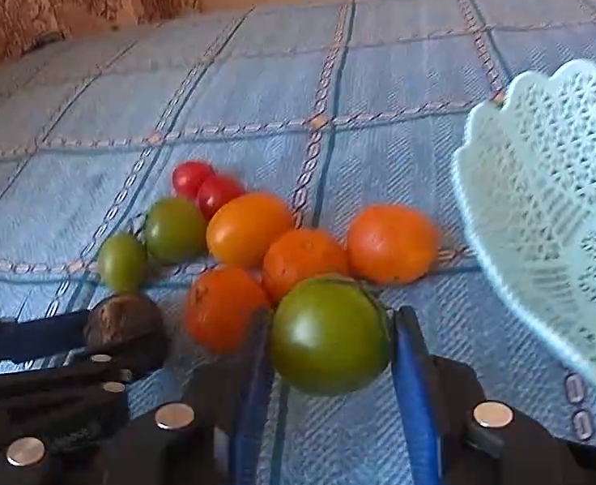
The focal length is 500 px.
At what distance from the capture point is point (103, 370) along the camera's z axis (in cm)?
16.6

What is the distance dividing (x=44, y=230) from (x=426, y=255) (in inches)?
9.86

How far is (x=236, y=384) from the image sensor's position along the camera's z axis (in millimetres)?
92

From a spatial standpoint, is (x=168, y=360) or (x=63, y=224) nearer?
(x=168, y=360)

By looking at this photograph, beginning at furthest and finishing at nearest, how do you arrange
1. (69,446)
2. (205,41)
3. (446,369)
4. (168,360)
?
(205,41)
(168,360)
(69,446)
(446,369)

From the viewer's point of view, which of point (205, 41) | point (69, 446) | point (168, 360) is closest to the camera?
point (69, 446)

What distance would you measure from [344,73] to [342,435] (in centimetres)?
28.6

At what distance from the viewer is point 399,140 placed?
11.73 inches

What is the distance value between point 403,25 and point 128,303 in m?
0.361

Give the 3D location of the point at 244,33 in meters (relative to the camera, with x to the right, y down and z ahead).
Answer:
(-0.059, -0.218, 0.490)

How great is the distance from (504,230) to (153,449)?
159 mm

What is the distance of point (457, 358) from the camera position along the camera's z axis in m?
0.194

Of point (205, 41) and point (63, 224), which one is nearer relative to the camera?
point (63, 224)

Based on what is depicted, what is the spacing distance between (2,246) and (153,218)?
0.139m

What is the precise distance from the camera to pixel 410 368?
96mm

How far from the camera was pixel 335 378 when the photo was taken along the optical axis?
11.5cm

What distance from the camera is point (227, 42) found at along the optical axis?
1.572 ft

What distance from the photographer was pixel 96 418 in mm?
136

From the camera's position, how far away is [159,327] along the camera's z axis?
225 millimetres

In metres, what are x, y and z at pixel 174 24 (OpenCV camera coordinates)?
(-0.158, -0.269, 0.569)

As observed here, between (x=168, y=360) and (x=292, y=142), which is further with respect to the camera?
(x=292, y=142)

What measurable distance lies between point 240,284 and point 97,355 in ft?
0.224

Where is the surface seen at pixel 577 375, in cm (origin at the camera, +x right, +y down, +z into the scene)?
(10.8, 5.4, 16.8)
